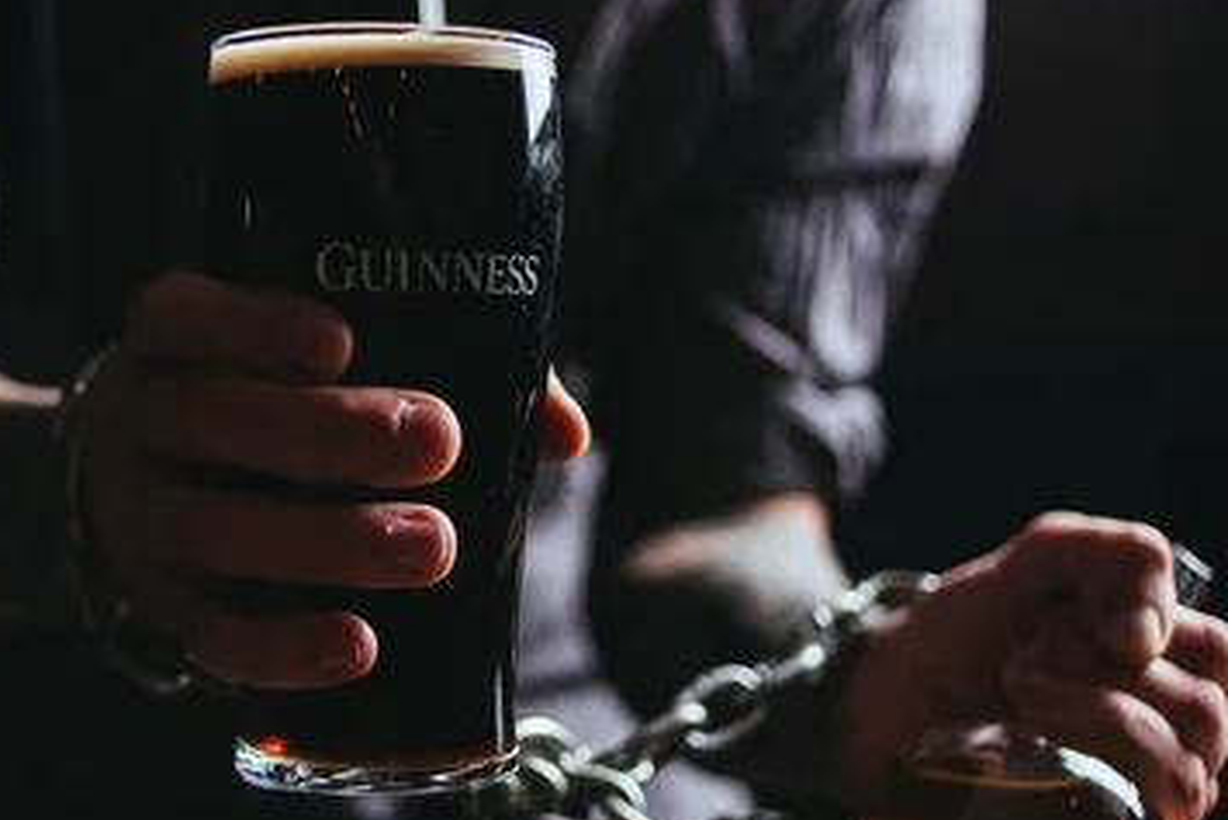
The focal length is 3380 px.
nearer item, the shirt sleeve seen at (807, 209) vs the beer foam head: The beer foam head
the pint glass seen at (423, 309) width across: 8 cm
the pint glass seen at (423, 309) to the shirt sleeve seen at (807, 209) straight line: 53 cm
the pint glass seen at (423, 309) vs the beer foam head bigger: The pint glass
